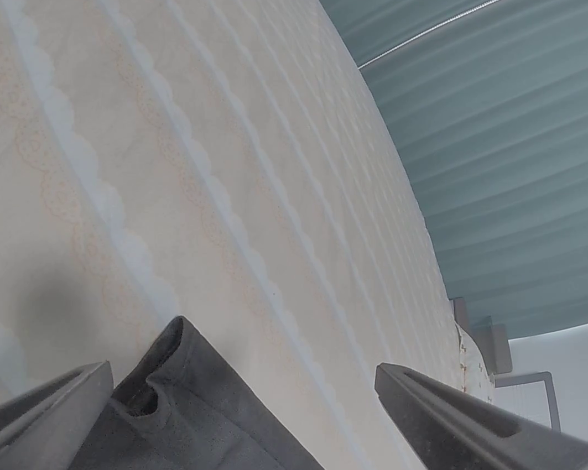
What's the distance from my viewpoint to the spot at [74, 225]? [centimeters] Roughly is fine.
The depth is 11 cm.
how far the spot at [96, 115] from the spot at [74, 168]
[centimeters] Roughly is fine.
It comes to 4 cm.
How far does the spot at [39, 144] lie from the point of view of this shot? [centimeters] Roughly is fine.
The depth is 10 cm.
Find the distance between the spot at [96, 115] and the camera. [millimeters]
Maybe 127 mm.
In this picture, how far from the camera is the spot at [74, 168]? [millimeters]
Somewhere near 112 mm.
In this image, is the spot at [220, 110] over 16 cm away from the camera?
Yes.
